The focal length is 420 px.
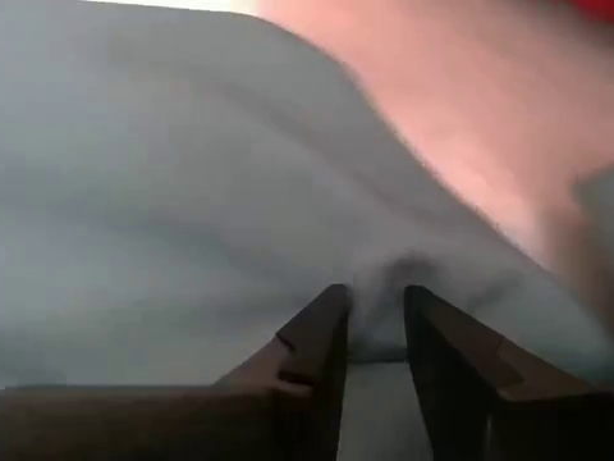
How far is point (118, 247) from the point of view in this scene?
0.136 meters

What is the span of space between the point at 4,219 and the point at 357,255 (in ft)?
0.381

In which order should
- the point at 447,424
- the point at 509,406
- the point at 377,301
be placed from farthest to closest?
the point at 377,301 > the point at 447,424 > the point at 509,406

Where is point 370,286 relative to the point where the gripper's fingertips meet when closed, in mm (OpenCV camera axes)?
(0, -3, 11)

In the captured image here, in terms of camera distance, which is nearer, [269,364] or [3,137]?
[269,364]

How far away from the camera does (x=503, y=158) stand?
0.145 metres

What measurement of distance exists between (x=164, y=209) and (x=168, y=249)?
1.3cm

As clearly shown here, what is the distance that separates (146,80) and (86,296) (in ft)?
0.251

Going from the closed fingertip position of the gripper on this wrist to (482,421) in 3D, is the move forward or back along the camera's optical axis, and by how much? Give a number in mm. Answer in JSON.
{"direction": "back", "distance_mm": 47}

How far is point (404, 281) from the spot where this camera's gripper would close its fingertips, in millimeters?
17

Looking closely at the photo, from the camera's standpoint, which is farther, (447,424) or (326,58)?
(326,58)

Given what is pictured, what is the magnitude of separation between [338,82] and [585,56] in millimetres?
99

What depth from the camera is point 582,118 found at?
147mm

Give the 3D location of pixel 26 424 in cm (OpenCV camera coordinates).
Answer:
(-2.3, 1.6, 3.6)

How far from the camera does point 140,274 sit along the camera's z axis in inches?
5.23

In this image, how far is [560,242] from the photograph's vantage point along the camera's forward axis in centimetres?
13.5

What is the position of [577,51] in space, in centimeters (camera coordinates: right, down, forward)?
(10.7, -7.0, 15.5)

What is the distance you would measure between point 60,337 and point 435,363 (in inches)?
4.34

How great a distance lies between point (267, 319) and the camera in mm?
128

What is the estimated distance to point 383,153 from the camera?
0.470ft

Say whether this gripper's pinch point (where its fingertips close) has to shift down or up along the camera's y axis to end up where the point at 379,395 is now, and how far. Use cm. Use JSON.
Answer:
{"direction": "down", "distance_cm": 2.7}

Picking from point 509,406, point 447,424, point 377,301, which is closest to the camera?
point 509,406

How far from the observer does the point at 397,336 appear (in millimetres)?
117

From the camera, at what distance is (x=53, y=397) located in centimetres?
3.6

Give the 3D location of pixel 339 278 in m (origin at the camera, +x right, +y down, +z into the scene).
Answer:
(0.010, 0.015, 0.127)

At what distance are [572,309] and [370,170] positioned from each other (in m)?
0.076

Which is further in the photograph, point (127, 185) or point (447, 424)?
point (127, 185)
